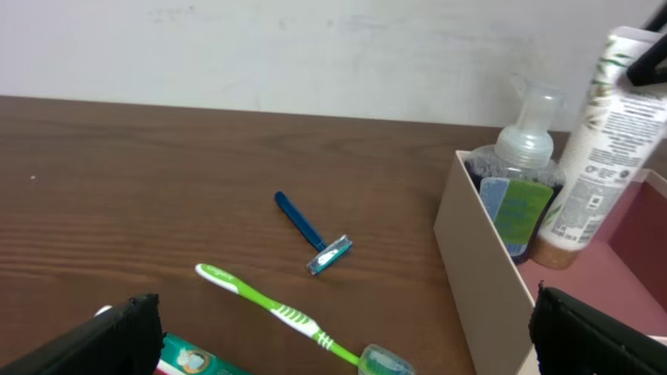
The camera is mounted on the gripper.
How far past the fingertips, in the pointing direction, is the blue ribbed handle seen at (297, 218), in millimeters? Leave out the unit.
248

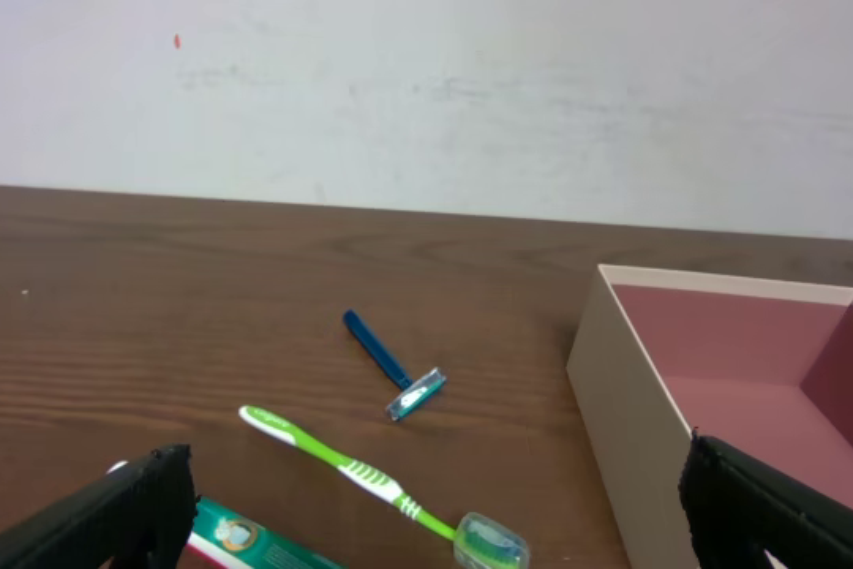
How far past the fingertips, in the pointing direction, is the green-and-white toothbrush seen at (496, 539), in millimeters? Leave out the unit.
94

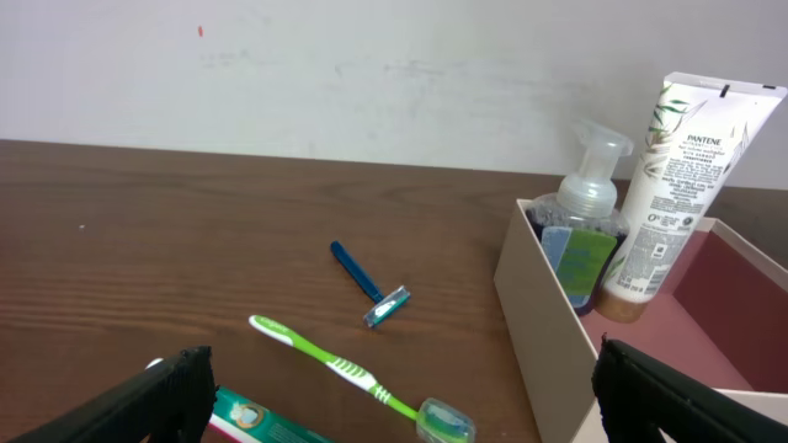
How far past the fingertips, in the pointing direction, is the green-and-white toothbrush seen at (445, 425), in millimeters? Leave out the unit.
91

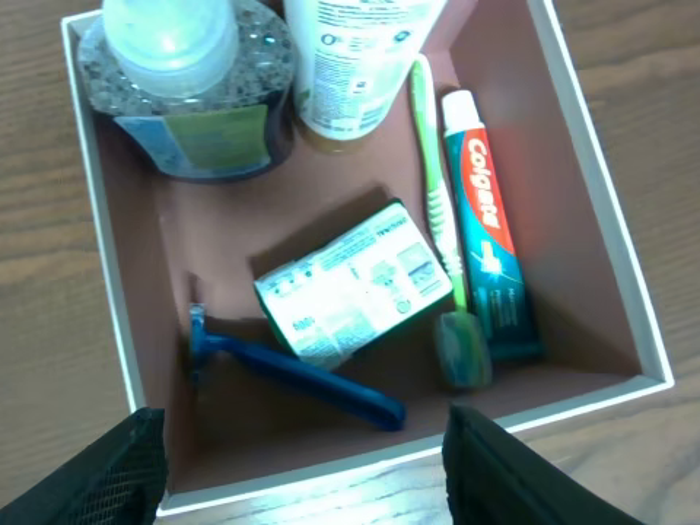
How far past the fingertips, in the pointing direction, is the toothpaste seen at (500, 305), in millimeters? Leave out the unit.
141

